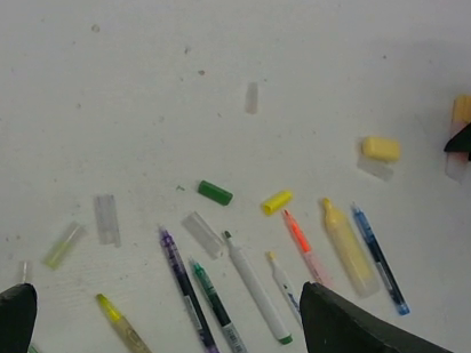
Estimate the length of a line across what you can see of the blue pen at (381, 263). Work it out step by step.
True size ≈ 12.2 cm
Opposite edges: (353, 203), (405, 314)
Size in the image = sqrt((405 - 353)^2 + (314 - 203)^2) = 123 px
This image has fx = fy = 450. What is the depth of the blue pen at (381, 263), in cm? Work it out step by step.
Distance from the camera = focal length * true size / size in the image = 450 * 12.2 / 123 = 44.6 cm
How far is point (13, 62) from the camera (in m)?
0.379
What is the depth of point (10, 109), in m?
0.368
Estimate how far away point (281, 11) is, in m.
0.499
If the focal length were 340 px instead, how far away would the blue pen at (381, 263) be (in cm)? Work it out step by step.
Distance from the camera = focal length * true size / size in the image = 340 * 12.2 / 123 = 33.7 cm
